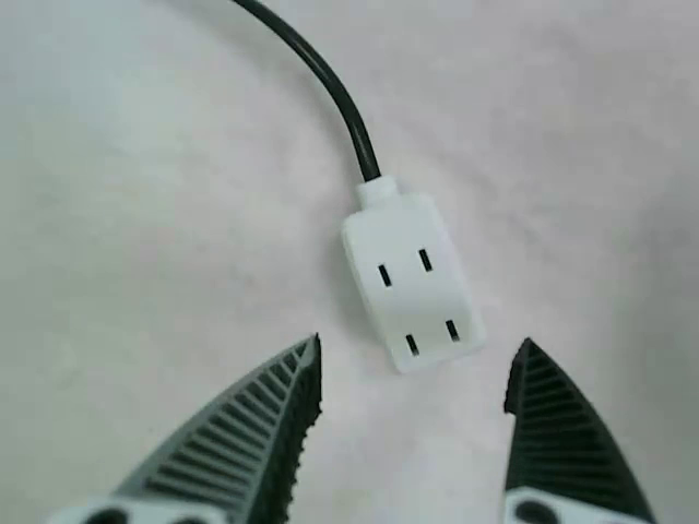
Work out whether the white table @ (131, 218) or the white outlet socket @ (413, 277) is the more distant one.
the white table

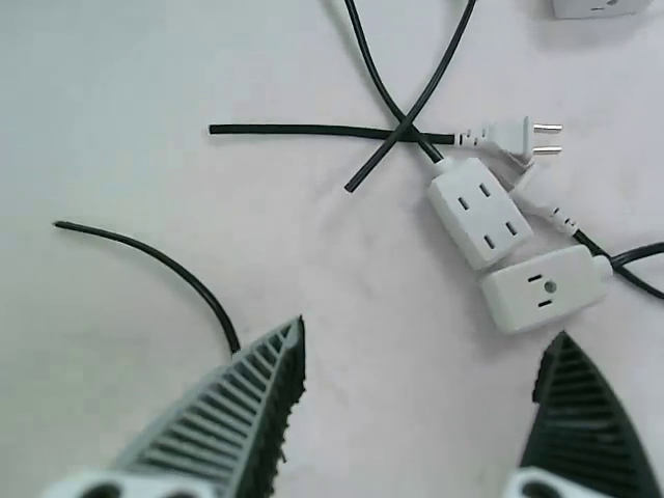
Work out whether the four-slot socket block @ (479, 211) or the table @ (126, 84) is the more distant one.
the table

